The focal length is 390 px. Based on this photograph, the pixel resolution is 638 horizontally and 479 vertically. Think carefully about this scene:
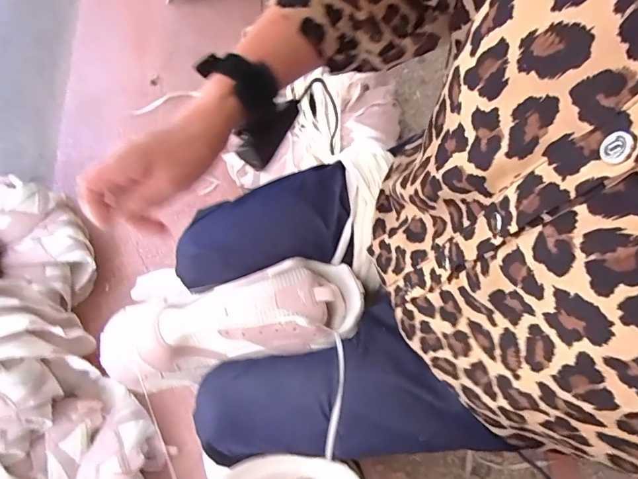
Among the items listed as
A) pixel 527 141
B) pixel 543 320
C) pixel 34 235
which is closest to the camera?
pixel 527 141

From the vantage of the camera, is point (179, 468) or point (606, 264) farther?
point (179, 468)

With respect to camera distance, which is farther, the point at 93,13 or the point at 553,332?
the point at 93,13

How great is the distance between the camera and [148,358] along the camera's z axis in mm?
402

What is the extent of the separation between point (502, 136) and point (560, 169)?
0.035m

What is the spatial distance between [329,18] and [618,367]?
0.947ft

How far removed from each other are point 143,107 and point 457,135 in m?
0.960

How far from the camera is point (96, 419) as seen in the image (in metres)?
0.700

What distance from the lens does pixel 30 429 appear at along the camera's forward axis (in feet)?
2.046

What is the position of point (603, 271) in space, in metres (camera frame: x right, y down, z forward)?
(0.119, 0.013, 0.164)

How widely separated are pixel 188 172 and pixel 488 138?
206 mm

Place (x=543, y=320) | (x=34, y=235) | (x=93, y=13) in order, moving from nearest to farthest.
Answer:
(x=543, y=320), (x=34, y=235), (x=93, y=13)

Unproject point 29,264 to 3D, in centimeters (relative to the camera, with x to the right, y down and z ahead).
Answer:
(-55.3, 4.7, 75.0)

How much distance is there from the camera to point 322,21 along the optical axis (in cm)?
30.3

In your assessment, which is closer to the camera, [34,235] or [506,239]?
[506,239]

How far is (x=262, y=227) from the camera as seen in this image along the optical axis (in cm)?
44.1

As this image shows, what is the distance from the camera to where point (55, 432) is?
0.653 m

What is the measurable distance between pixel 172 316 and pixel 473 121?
1.128ft

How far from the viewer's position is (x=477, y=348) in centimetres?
29.0

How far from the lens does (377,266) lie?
39.8 centimetres

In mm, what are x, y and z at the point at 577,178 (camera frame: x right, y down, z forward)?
(111, -26, 169)

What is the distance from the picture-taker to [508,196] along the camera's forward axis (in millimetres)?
207

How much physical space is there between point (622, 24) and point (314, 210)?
1.039 feet
